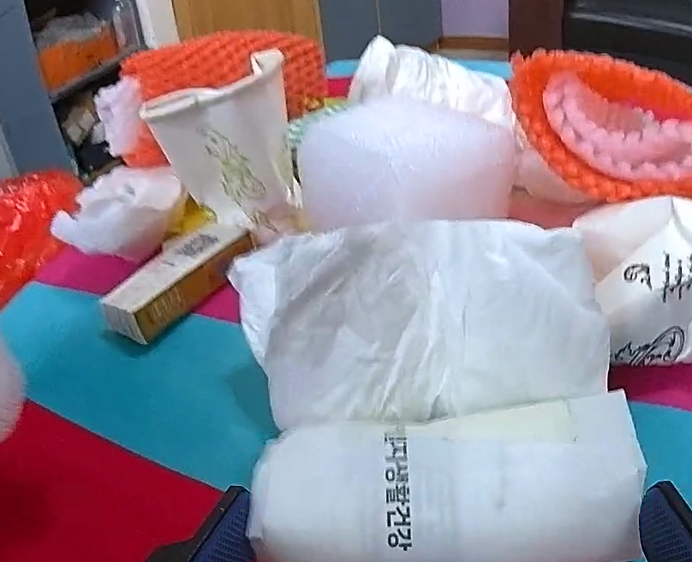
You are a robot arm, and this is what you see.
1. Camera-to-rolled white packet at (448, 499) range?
approximately 4.0 inches
